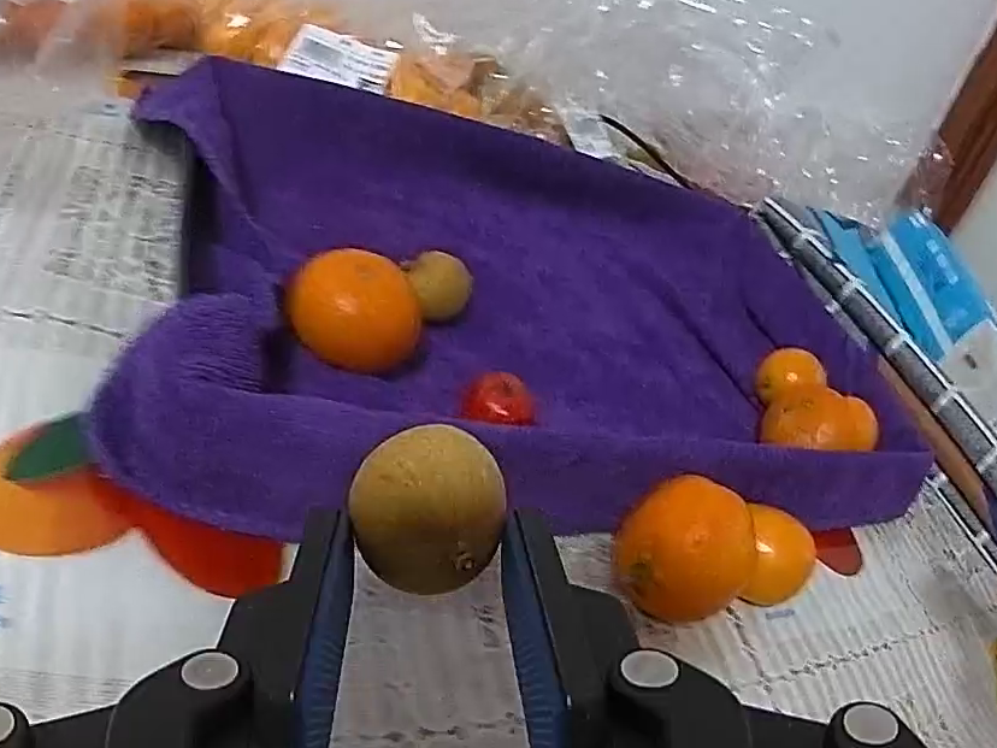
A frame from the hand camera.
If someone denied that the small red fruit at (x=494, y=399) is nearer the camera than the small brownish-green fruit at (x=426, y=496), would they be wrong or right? Right.
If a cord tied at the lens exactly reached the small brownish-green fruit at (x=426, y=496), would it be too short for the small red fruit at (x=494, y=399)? Yes.
